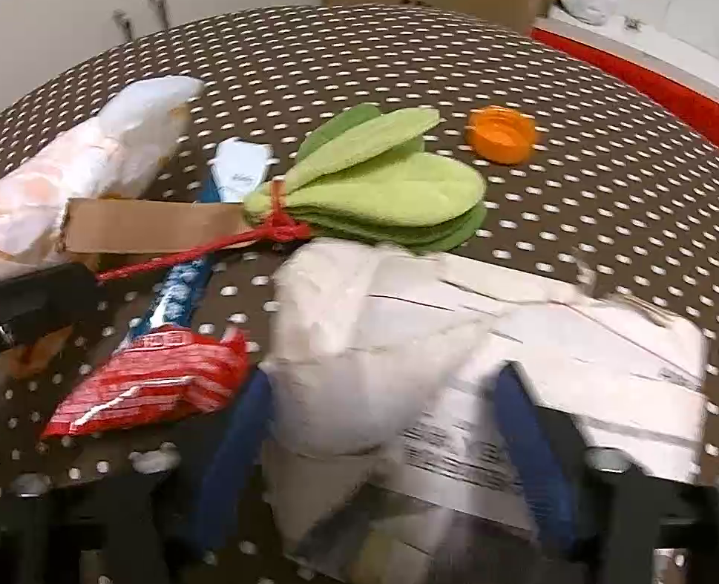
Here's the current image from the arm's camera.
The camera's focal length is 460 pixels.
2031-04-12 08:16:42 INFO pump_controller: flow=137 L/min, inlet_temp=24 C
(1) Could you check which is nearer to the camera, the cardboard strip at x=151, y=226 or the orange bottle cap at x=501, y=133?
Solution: the cardboard strip
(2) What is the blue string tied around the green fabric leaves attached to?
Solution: The string is red, not blue.
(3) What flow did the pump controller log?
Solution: 137 L/min
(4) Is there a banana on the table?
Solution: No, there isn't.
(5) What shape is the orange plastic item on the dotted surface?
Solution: Round
